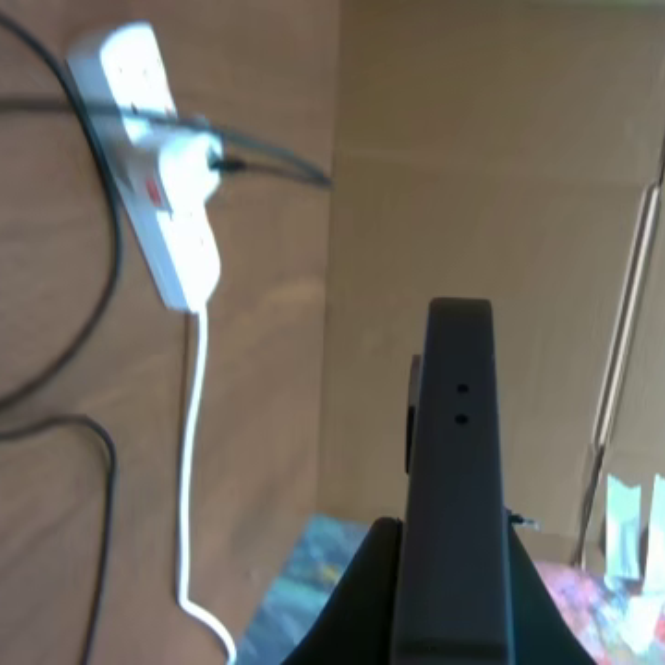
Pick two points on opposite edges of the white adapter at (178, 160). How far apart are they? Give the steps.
Actual span ≈ 7.2 cm
Edges: (118, 185), (221, 143)
Apparent span = √((221 − 118)² + (185 − 143)²) = 111 px
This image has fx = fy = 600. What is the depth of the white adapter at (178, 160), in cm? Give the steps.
Distance from the camera = focal length × actual span / apparent span = 600 × 7.2 / 111 = 38.9 cm
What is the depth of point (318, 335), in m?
0.900
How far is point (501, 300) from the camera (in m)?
0.878
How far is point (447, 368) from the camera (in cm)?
10.0
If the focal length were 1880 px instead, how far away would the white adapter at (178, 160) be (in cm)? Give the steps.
Distance from the camera = focal length × actual span / apparent span = 1880 × 7.2 / 111 = 121.9 cm
